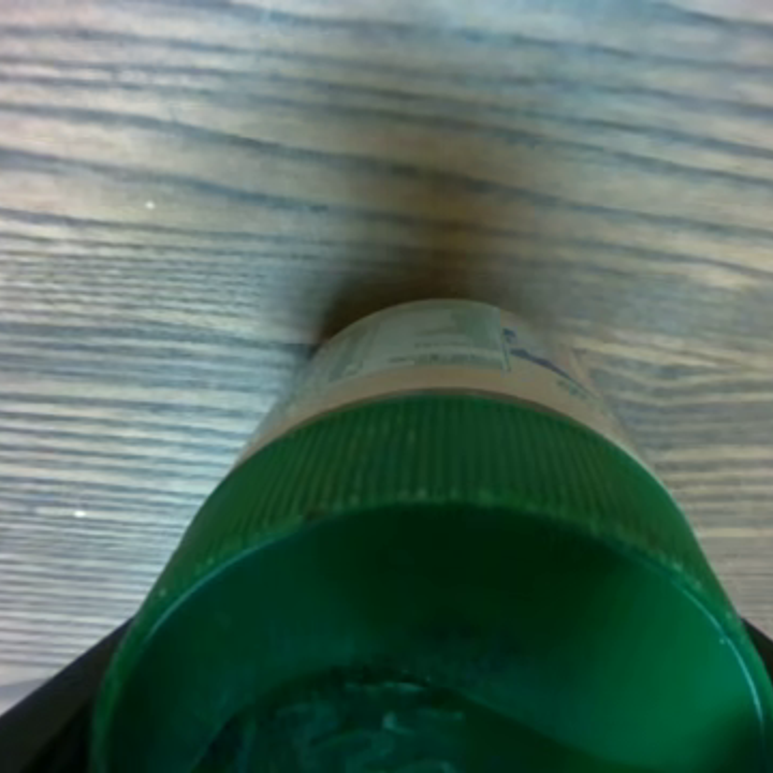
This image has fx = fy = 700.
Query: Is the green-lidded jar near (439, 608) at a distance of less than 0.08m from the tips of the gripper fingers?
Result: Yes.
